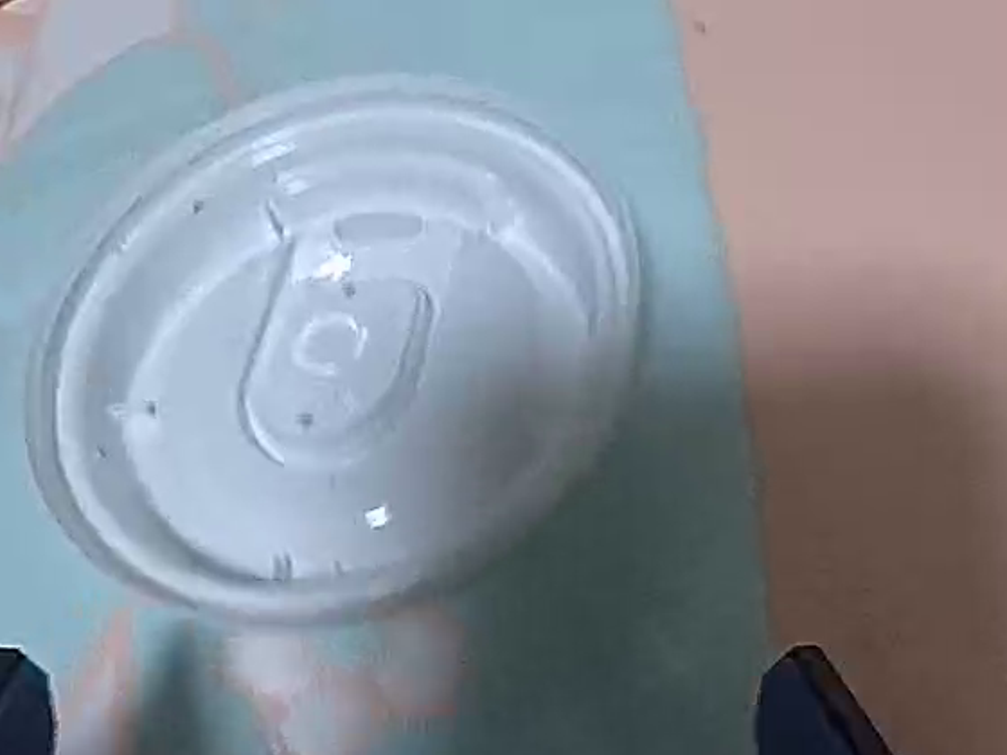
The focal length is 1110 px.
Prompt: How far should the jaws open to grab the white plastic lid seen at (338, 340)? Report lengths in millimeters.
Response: about 99 mm

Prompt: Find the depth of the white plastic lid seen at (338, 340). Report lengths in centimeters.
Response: about 18.3 cm

